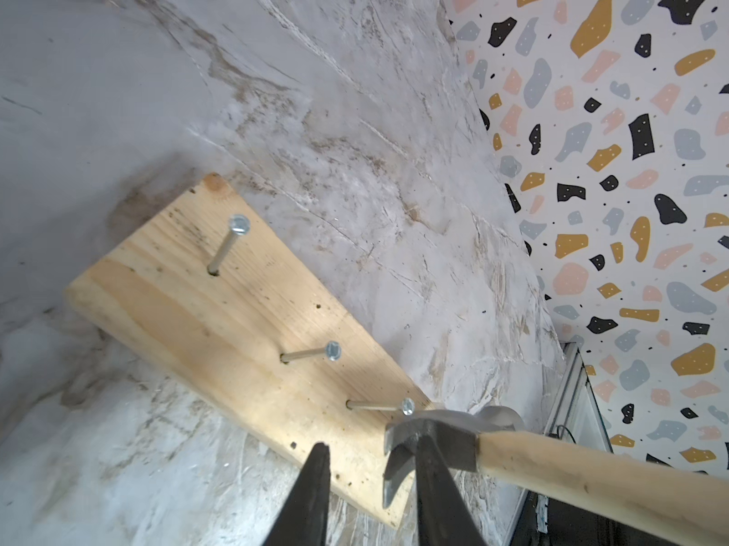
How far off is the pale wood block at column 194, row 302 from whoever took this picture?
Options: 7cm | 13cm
13cm
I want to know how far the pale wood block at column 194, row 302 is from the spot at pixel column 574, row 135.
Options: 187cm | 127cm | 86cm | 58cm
58cm
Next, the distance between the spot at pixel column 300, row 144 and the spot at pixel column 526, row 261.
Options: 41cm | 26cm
41cm
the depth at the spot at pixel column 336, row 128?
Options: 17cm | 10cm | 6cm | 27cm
27cm
